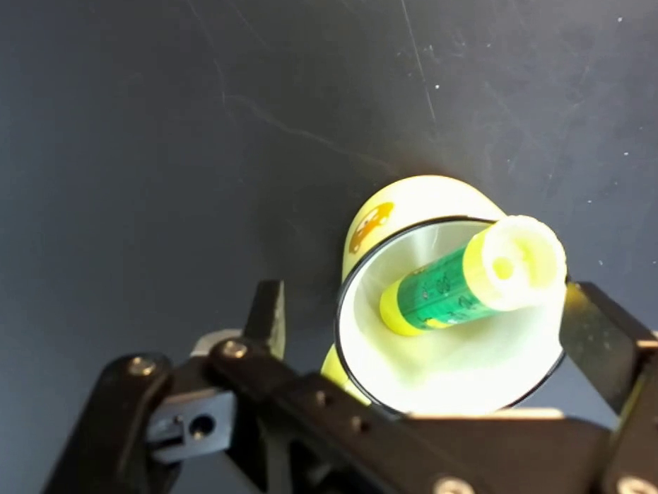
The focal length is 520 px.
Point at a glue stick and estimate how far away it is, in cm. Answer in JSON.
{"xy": [500, 275], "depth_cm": 18.3}
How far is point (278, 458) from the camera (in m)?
0.097
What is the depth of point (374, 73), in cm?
26.1
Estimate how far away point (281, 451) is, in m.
0.096
